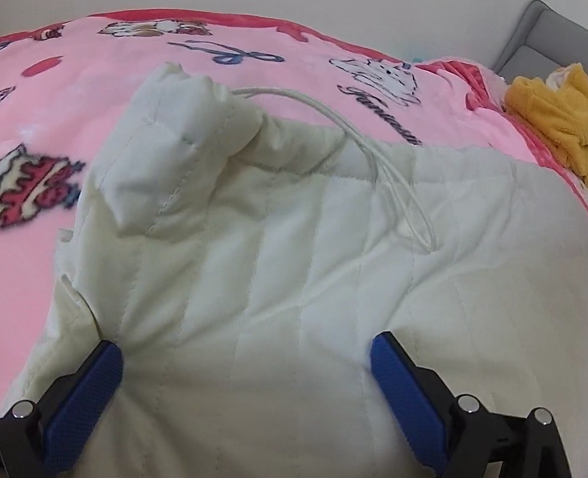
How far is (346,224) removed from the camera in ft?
0.564

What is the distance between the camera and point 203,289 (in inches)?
5.40

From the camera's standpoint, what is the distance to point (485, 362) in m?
0.137

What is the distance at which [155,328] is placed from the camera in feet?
0.394

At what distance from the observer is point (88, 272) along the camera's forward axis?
10.3 centimetres

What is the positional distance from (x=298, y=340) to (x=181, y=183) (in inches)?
3.56

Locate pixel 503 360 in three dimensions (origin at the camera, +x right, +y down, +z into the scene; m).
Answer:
(0.123, 0.065, 0.138)

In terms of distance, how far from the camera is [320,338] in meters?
0.139

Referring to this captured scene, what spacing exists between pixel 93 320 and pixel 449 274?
0.185m

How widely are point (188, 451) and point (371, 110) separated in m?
0.441

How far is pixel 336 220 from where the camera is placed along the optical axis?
0.172 metres

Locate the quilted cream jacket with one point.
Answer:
[252,325]

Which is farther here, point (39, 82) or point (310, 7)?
point (310, 7)

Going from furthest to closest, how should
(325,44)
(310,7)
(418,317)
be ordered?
(310,7) > (325,44) > (418,317)

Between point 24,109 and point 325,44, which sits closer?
point 24,109

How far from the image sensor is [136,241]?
0.409 ft

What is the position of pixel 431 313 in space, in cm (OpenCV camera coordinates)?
(7.5, 3.8, 15.2)

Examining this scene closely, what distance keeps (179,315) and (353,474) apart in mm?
104
